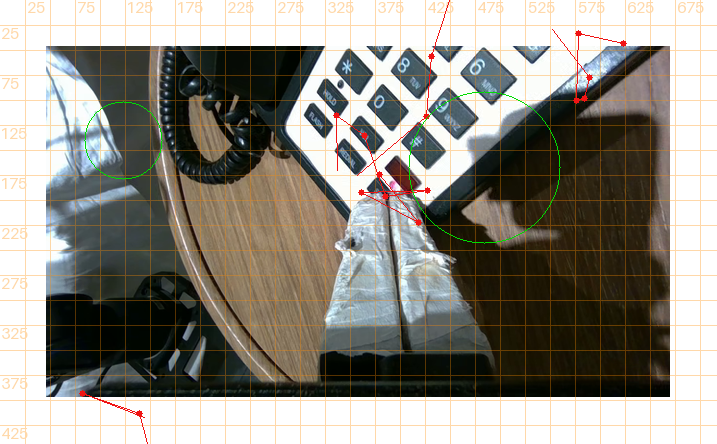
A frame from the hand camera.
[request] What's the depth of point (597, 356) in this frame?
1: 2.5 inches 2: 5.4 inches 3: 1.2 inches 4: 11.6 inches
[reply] 2: 5.4 inches
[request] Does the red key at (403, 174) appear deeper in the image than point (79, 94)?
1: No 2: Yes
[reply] 1: No
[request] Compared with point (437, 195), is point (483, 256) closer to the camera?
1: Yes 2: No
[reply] 2: No
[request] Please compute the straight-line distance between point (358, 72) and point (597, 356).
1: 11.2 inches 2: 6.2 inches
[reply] 2: 6.2 inches
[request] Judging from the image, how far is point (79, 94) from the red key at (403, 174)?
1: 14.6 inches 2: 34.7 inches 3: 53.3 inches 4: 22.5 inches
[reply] 1: 14.6 inches
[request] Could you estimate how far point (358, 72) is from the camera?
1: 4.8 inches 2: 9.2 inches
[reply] 1: 4.8 inches
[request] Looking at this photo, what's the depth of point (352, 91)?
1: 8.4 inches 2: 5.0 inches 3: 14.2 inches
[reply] 2: 5.0 inches
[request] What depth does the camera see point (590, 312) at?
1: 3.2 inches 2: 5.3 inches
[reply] 2: 5.3 inches
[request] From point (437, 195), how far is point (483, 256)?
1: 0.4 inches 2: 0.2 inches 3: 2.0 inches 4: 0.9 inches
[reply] 3: 2.0 inches
